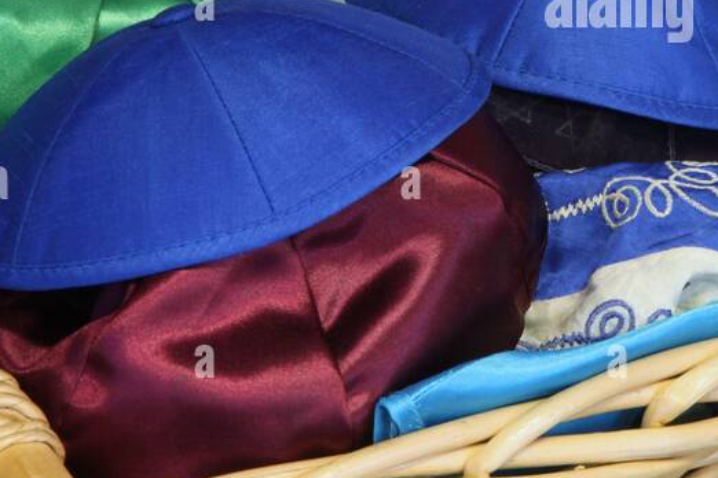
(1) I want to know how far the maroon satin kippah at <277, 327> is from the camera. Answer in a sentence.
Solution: Measured from the camera, the maroon satin kippah at <277, 327> is 0.987 m away.
